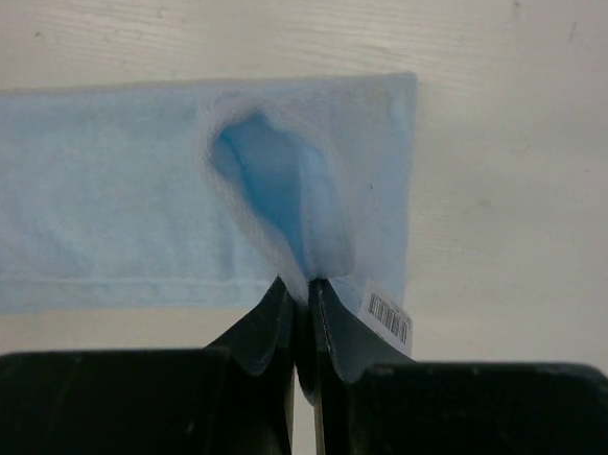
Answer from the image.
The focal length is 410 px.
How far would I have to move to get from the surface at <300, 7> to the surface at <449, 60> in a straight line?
106 mm
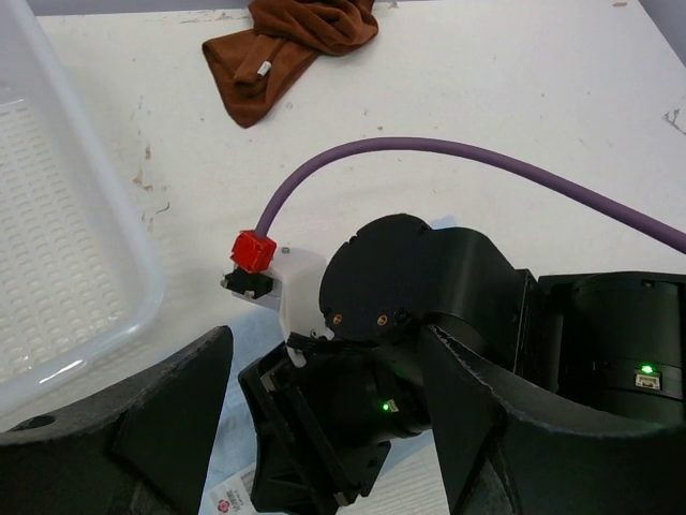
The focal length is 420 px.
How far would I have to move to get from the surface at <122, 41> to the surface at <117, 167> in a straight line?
169 mm
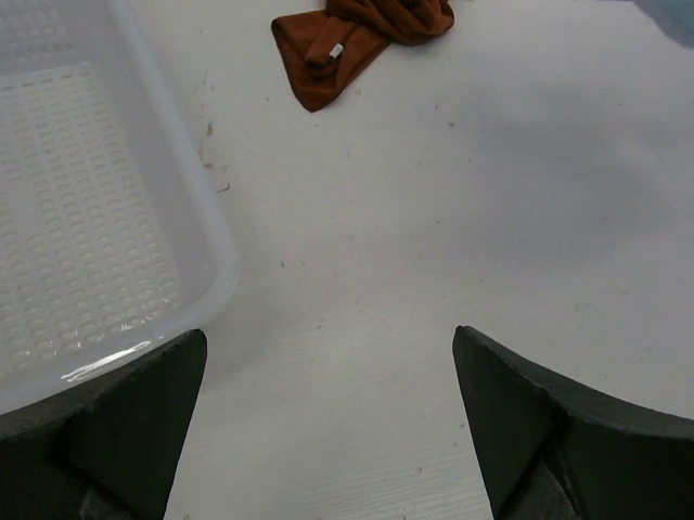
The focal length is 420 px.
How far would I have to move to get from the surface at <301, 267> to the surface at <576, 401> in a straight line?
306 mm
